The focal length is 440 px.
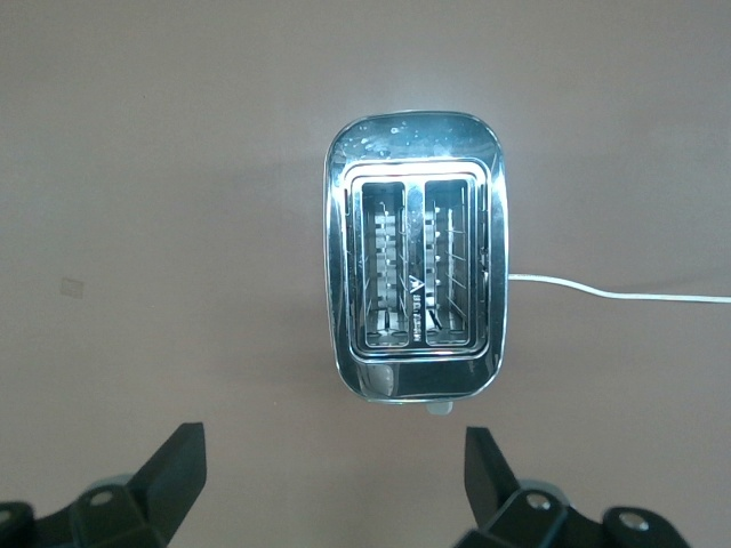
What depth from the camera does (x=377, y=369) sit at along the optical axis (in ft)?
1.259

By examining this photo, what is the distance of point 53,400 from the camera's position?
586 mm

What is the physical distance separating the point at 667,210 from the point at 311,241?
44.3 cm

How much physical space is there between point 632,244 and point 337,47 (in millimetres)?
435

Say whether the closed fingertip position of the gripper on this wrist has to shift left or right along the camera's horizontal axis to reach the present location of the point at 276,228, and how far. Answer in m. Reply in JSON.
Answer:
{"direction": "left", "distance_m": 0.104}

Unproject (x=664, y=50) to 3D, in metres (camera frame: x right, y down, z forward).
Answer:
(0.350, -0.267, 0.518)

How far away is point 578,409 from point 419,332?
32.4cm

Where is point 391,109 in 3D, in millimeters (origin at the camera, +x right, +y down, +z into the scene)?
(28, -202, 534)

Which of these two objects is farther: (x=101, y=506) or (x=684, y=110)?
(x=684, y=110)

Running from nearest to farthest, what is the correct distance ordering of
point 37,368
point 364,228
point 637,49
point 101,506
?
1. point 101,506
2. point 364,228
3. point 637,49
4. point 37,368

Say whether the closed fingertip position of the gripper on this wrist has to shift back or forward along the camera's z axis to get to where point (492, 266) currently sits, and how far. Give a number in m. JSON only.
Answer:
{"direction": "forward", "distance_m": 0.213}

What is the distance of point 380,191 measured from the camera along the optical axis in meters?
0.388

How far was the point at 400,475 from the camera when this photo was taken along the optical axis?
1.935 ft

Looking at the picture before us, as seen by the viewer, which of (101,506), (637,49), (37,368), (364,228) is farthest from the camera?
(37,368)

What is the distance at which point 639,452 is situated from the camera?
1.897 feet

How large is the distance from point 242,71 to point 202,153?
0.111 meters

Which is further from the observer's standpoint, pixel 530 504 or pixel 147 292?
pixel 147 292

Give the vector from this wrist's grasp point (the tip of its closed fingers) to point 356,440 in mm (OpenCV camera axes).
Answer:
(-4, 158, 421)

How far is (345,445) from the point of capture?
0.586 metres

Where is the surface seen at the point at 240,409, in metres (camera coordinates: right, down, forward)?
(-0.169, 0.177, 0.583)

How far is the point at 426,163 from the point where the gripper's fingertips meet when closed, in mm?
258

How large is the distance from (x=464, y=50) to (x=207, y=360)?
0.502m

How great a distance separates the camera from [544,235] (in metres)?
0.548

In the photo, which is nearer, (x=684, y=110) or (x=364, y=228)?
(x=364, y=228)

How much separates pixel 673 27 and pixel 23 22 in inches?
30.55

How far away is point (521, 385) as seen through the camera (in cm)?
57.2

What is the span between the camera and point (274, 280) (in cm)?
56.2
